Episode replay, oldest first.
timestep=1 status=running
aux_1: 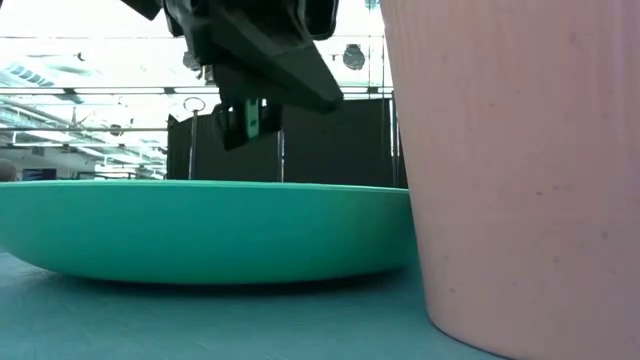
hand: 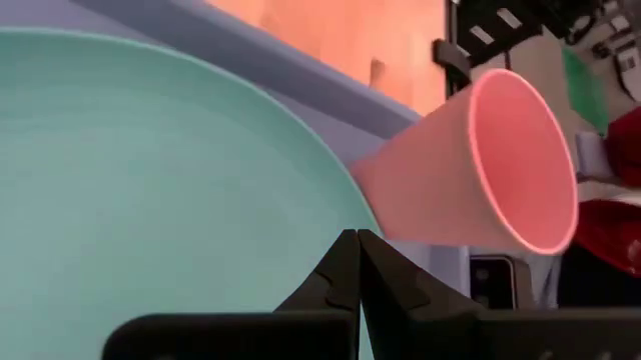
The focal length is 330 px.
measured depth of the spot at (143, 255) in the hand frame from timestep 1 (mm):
142
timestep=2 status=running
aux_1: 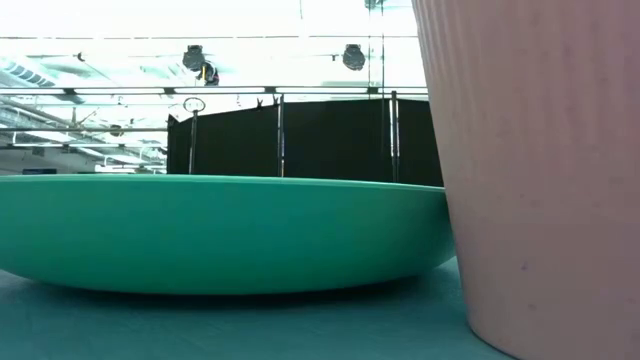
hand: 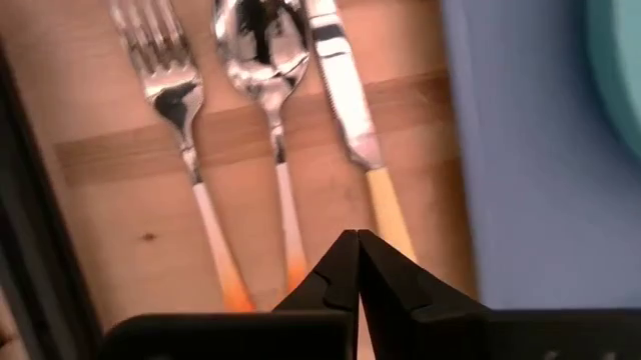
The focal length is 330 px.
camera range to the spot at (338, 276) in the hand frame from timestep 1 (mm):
72
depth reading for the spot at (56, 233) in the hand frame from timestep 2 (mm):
145
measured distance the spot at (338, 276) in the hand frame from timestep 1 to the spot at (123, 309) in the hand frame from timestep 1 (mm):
111
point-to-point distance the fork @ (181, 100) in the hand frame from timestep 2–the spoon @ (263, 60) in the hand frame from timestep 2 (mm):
44
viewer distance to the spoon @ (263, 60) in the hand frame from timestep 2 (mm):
156
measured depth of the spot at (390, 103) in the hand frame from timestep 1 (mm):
234
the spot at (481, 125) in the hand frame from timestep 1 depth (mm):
183
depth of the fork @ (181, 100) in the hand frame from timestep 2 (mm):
157
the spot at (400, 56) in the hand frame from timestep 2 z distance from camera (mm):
162
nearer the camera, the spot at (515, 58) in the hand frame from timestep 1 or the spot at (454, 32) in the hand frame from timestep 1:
spot at (454, 32) in the hand frame from timestep 1
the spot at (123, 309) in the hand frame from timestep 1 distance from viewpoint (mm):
134
